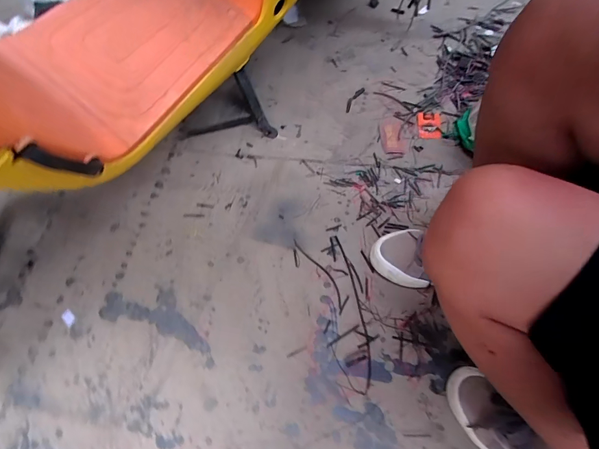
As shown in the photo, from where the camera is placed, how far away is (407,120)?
0.866 metres

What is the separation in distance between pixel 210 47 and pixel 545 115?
0.568 meters

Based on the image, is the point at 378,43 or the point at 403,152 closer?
the point at 403,152

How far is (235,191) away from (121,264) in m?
0.274

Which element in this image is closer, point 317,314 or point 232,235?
point 317,314

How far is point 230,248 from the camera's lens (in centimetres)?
73.8

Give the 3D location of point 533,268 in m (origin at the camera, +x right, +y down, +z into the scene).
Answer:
(0.187, 0.036, 0.293)

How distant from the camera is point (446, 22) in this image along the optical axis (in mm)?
1025

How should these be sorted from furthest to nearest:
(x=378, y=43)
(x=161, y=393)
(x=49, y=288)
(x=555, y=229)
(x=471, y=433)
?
1. (x=378, y=43)
2. (x=49, y=288)
3. (x=161, y=393)
4. (x=471, y=433)
5. (x=555, y=229)

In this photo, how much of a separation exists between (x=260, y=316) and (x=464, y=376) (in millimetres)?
354

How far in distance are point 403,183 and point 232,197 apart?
0.373m

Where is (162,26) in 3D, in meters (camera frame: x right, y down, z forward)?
(-0.245, -0.355, 0.654)

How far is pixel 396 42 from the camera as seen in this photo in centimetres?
98.4

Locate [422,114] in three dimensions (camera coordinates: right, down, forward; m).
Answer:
(0.292, -0.260, 0.867)

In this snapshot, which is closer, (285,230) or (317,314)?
(317,314)

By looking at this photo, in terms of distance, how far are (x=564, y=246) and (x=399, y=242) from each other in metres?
0.395

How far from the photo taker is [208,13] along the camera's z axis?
68.3 centimetres

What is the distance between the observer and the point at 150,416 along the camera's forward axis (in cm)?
61.7

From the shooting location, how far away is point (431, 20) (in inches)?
40.21

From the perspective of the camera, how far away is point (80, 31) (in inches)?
24.23

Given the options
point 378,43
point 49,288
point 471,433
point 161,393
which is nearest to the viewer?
point 471,433

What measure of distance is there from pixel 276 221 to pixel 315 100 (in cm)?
35.2

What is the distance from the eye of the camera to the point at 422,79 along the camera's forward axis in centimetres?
92.8
